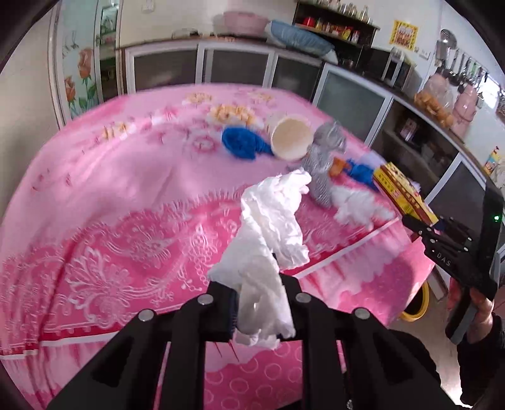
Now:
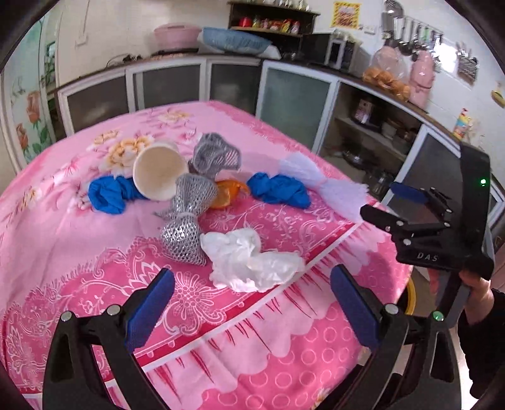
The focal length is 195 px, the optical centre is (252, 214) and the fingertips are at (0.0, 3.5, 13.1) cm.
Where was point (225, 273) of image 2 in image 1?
[352, 214]
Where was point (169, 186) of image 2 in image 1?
[296, 150]
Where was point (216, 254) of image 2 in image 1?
[346, 200]
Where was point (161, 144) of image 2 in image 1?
[298, 117]
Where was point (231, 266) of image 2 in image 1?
[357, 209]
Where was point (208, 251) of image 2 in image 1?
[338, 198]
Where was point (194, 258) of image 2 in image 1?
[326, 202]
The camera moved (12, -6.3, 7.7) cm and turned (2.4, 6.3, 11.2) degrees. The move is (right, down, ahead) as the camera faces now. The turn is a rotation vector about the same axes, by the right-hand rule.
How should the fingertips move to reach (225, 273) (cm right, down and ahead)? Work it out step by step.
In image 1: (352, 214)
Lens distortion: too large to triangulate
Depth ~ 14.3 cm
Right of the camera ~ -2.0 cm
Down from the camera ~ 4.5 cm
From the fingertips = (right, down, depth) - fingertips = (-2.0, 4.5, 14.3) - (0.0, 3.5, 13.1) = (-2.0, 1.0, 1.2) cm
Is that point where the fingertips would close? maybe
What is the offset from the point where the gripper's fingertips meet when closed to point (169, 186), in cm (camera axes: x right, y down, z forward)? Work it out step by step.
In image 1: (296, 150)
Lens distortion: too large to triangulate
Depth ~ 23.2 cm
Right of the camera ~ -10.6 cm
Down from the camera ~ -3.6 cm
From the fingertips = (right, down, depth) - fingertips = (-10.6, -3.6, 23.2) - (0.0, 3.5, 13.1) = (-10.6, -7.1, 10.1) cm
Is that point where the fingertips would close? no
